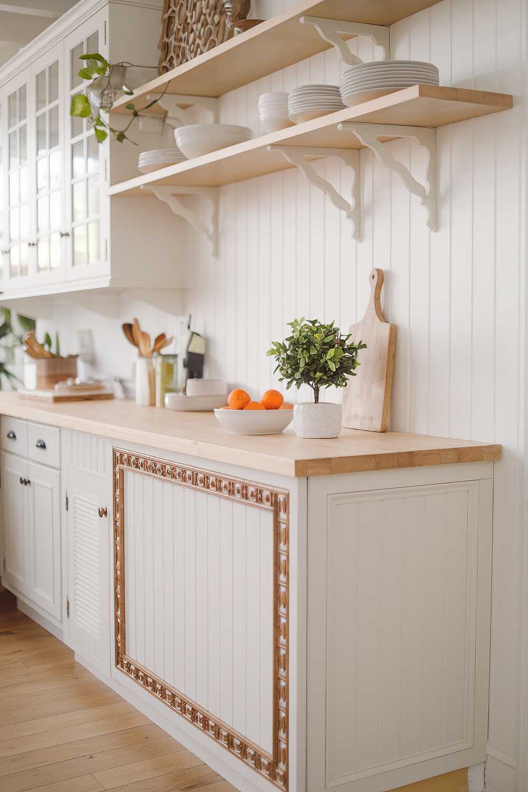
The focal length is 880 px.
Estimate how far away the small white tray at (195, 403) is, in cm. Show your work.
Opposite edges: (164, 401), (226, 403)
True size across the view ~ 23.0 cm
Size in the image = sqrt((226 - 164)**2 + (403 - 401)**2) = 62 px
Distance = focal length * true size / size in the image = 880 * 23.0 / 62 = 326.5 cm
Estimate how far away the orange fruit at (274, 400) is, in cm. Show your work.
Opposite edges: (261, 400), (283, 400)
True size across the view ~ 6.4 cm
Size in the image = 283 - 261 = 22 px
Distance = focal length * true size / size in the image = 880 * 6.4 / 22 = 256.0 cm
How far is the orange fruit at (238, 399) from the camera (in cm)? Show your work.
Opposite edges: (227, 399), (250, 399)
True size across the view ~ 6.5 cm
Size in the image = 250 - 227 = 23 px
Distance = focal length * true size / size in the image = 880 * 6.5 / 23 = 248.7 cm
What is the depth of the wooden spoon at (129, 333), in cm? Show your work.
Opposite edges: (129, 322), (134, 347)
True size across the view ~ 11.1 cm
Size in the image = sqrt((134 - 129)**2 + (347 - 322)**2) = 25 px
Distance = focal length * true size / size in the image = 880 * 11.1 / 25 = 390.7 cm
